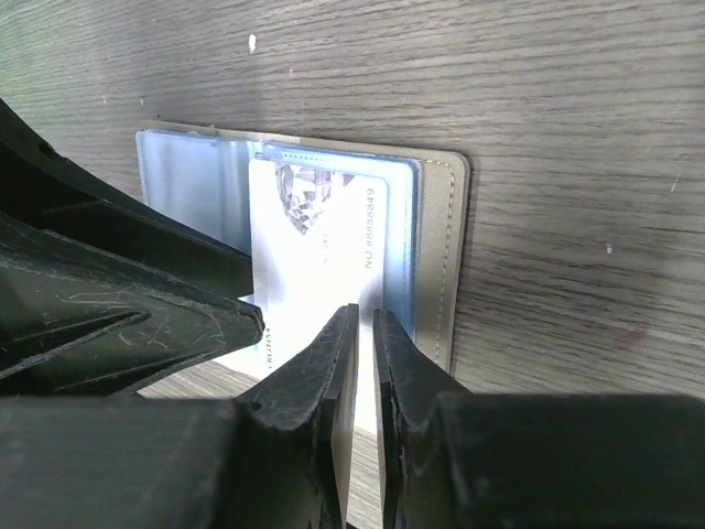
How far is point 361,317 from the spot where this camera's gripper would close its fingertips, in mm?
6

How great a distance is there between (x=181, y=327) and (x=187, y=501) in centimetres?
12.6

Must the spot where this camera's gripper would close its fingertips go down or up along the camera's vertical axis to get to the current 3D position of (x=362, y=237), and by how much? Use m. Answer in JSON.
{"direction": "up", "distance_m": 0.026}

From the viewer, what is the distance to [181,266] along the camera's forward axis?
0.566ft

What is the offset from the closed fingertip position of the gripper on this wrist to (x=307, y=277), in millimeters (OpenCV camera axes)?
(-18, -13, 14)

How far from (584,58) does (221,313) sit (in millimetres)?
121

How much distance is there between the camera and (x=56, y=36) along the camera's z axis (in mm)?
256

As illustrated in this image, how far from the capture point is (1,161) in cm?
14.6

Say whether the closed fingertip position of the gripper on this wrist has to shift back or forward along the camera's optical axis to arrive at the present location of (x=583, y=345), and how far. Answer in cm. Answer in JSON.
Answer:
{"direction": "back", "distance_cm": 2.9}

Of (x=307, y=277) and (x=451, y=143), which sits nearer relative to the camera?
(x=451, y=143)

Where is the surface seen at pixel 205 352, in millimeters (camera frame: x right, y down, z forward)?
(-48, 29, 158)

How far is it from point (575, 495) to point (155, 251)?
16.3cm

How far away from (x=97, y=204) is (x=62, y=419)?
14.1 centimetres

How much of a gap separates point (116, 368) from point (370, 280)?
0.086m

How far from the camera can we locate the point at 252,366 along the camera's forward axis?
20.1 cm

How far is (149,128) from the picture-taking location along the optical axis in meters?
0.222

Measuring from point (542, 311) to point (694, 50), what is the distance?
6.7 centimetres

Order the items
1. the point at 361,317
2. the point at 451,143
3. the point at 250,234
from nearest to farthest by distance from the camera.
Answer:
the point at 451,143 → the point at 361,317 → the point at 250,234

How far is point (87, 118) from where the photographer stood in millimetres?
256

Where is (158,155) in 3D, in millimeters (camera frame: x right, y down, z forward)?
(-83, -46, 207)

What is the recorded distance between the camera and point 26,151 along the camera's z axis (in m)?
0.149

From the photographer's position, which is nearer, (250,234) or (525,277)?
(525,277)

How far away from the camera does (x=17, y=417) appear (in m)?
0.034

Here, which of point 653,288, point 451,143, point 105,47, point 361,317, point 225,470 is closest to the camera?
point 225,470

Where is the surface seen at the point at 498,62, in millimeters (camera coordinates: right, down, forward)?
(36, -50, 117)

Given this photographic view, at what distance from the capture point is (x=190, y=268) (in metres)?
0.174
